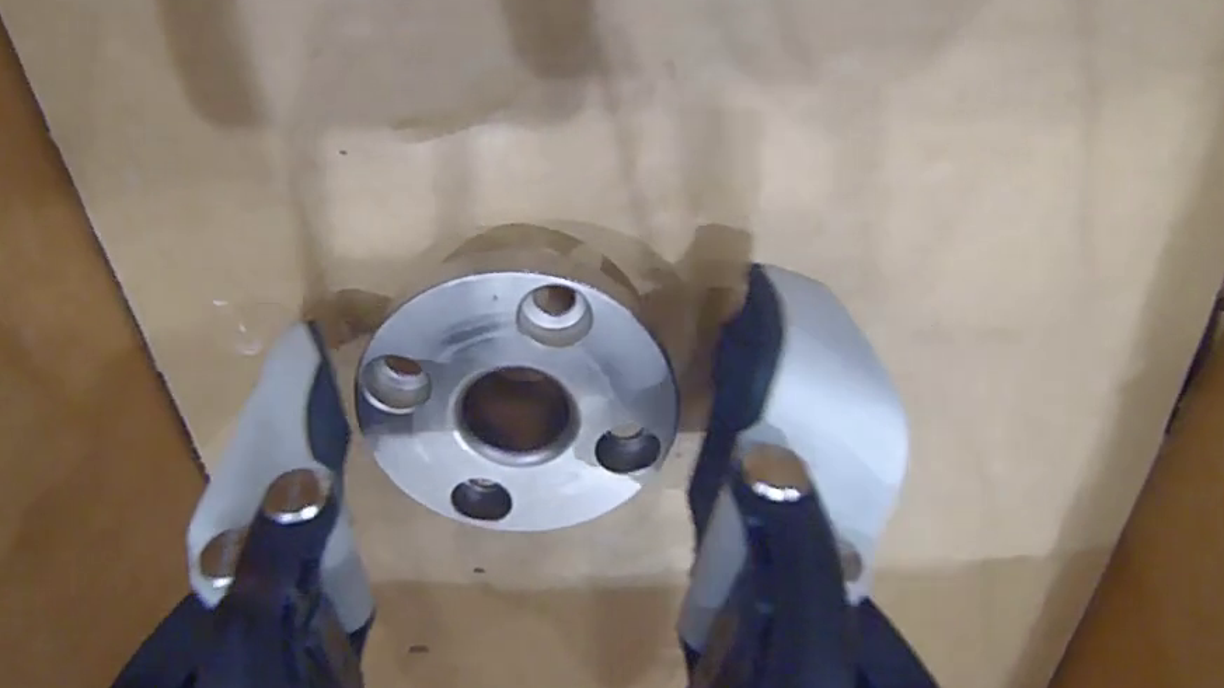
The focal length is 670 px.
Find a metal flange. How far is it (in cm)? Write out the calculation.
Position in the image: (516, 397)
Endpoints: (356, 391), (676, 391)
Span in the image = 676 - 356 = 320 px
True span ≈ 5.2 cm
Distance = focal length · true span / span in the image = 670 · 5.2 / 320 = 10.9 cm
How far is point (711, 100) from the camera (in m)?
0.109
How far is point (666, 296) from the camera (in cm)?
12.8
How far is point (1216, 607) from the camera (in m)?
0.128
